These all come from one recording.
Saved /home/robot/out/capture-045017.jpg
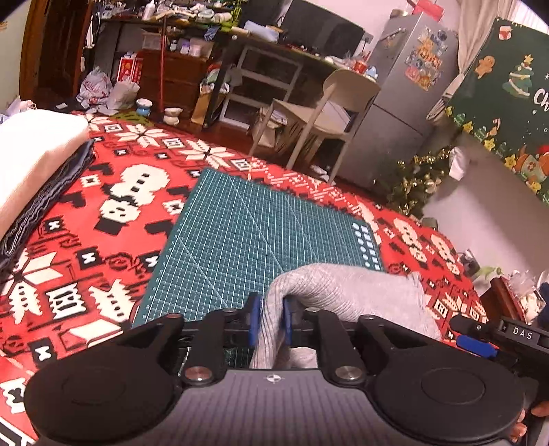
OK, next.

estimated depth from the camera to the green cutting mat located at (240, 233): 30.3 cm
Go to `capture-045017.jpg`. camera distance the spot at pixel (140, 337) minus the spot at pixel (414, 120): -134.2 cm
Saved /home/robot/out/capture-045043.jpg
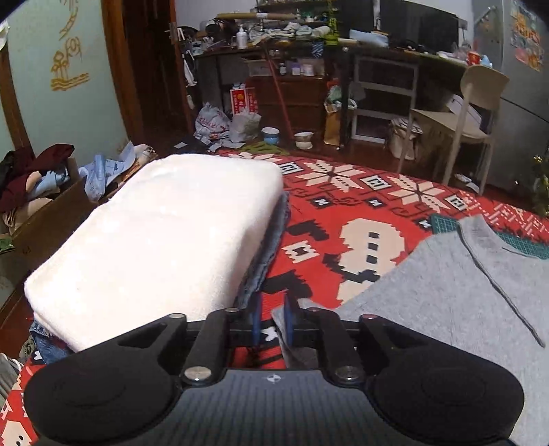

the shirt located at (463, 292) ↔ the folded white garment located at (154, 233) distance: 25.6 cm
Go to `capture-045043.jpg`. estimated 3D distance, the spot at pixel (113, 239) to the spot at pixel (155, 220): 3.3 cm
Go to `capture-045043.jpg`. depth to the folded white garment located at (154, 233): 15.4 cm
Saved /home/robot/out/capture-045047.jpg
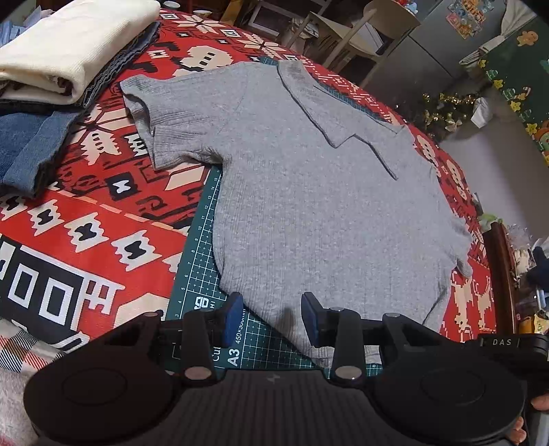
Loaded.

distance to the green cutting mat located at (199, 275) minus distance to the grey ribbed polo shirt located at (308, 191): -7.6 cm
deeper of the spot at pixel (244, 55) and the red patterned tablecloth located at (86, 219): the spot at pixel (244, 55)
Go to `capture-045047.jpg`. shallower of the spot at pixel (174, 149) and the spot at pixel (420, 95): the spot at pixel (174, 149)
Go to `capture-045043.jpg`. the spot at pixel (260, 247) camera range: 21.6 cm
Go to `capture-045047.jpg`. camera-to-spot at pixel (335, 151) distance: 30.9 cm
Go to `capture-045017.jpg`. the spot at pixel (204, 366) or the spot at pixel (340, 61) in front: the spot at pixel (204, 366)
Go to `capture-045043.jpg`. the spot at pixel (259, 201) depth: 18.8 cm
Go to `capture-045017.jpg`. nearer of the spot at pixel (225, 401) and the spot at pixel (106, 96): the spot at pixel (225, 401)
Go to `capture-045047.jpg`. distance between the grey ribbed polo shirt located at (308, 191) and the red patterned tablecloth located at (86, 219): 21.0 cm
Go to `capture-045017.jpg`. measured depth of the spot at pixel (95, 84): 132.0 cm
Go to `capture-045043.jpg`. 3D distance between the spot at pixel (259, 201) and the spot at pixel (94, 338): 14.4 cm
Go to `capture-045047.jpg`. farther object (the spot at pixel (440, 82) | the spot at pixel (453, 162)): the spot at pixel (440, 82)
